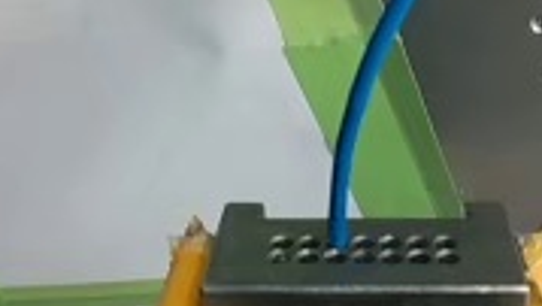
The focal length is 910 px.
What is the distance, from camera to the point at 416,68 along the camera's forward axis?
0.318 metres

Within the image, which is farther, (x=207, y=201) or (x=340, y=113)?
(x=207, y=201)

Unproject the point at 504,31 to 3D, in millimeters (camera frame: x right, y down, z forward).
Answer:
(77, -40, 296)

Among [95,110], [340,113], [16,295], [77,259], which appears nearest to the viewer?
[340,113]

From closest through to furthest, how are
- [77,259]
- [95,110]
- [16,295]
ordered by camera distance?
[95,110] → [77,259] → [16,295]

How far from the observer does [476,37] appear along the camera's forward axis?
301 millimetres

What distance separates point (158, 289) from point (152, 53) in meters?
0.164

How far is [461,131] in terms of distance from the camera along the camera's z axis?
333mm

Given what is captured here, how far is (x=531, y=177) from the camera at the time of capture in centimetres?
33.8

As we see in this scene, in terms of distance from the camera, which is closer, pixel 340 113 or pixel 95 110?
pixel 340 113

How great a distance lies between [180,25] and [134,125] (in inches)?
2.58

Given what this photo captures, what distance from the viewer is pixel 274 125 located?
1.182 ft

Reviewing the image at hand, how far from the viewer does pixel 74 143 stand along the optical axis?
41.2 centimetres

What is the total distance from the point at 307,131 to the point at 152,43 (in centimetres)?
6.8

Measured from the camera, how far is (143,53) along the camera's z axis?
356 millimetres

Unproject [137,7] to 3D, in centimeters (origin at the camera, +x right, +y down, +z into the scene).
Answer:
(-4.9, -5.4, 34.0)

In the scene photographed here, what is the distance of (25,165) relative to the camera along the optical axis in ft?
1.436

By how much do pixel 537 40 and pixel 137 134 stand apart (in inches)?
6.94

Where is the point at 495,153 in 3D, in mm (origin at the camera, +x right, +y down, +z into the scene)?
(84, 0, 335)

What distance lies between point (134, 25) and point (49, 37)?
42 mm

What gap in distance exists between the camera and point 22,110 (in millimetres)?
410

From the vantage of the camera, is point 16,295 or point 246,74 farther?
point 16,295
